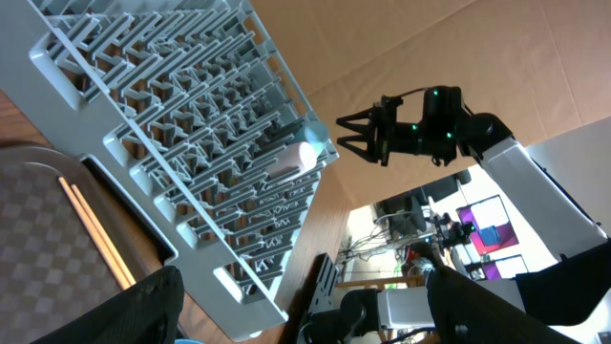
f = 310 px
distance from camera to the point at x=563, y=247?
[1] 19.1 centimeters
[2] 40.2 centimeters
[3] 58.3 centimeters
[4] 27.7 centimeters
[2]
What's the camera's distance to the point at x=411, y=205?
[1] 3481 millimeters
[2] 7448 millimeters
[1]
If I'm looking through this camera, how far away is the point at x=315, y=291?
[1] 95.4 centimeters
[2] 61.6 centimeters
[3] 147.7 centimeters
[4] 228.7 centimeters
[2]
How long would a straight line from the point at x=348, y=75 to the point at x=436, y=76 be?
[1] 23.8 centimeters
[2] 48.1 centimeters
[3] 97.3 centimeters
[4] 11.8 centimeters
[1]
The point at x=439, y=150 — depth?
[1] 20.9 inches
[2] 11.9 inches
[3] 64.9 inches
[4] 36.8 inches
[1]
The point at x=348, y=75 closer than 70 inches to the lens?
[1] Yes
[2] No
[1]
